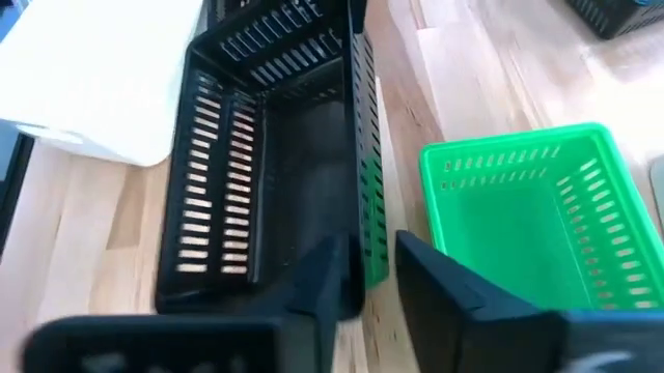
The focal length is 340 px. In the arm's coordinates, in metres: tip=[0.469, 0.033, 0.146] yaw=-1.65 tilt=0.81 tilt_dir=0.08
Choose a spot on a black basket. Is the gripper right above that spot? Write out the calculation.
Black basket: at (275, 185)
Where the gripper would land: (385, 300)
Error right in the image: about -0.068 m
Error up in the image: about 0.067 m
Image right, in the arm's axes = (cos(yaw), sin(yaw)) = (cos(-1.65), sin(-1.65)) = (-0.079, -0.997)
Image up, in the arm's axes = (-sin(yaw), cos(yaw)) = (0.997, -0.079)
Move = error right * image right + error up * image up = -0.068 * (-0.079, -0.997) + 0.067 * (0.997, -0.079) = (0.072, 0.063) m
Target = tip + move = (0.469, 0.033) + (0.072, 0.063) = (0.541, 0.096) m
Length of the move = sqrt(0.072^2 + 0.063^2) = 0.096 m
Lined up (within 0.02 m)? 0.096 >= 0.02, so no
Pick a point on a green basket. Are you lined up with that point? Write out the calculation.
Green basket: at (541, 222)
Where the gripper would land: (385, 300)
Error right in the image: about 0.116 m
Error up in the image: about 0.052 m
Image right, in the arm's axes = (cos(yaw), sin(yaw)) = (cos(-1.65), sin(-1.65)) = (-0.079, -0.997)
Image up, in the arm's axes = (-sin(yaw), cos(yaw)) = (0.997, -0.079)
Move = error right * image right + error up * image up = 0.116 * (-0.079, -0.997) + 0.052 * (0.997, -0.079) = (0.043, -0.120) m
Target = tip + move = (0.469, 0.033) + (0.043, -0.120) = (0.512, -0.087) m
Length of the move = sqrt(0.043^2 + (-0.120)^2) = 0.127 m
Lined up (within 0.02 m)? 0.127 >= 0.02, so no
